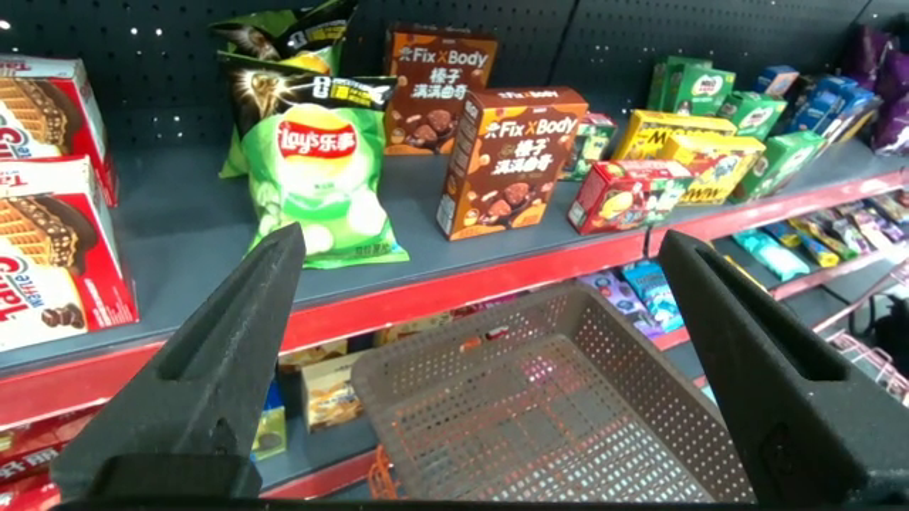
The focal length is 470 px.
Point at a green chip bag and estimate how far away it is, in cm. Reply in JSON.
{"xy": [310, 114], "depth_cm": 46.1}
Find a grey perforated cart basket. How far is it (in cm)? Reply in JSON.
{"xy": [531, 406], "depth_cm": 59.3}
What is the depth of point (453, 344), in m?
0.556
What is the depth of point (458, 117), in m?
0.664
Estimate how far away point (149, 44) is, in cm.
49.7
